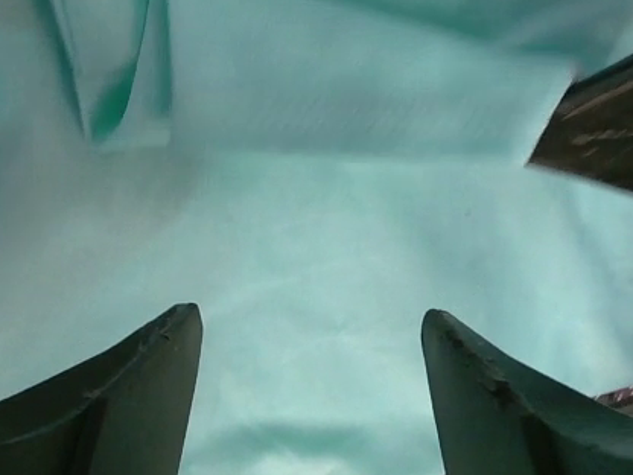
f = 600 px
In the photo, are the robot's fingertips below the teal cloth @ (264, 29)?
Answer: Yes.
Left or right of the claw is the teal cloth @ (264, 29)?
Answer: Left.
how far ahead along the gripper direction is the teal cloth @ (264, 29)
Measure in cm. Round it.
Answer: 7 centimetres.
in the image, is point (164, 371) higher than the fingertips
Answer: No.
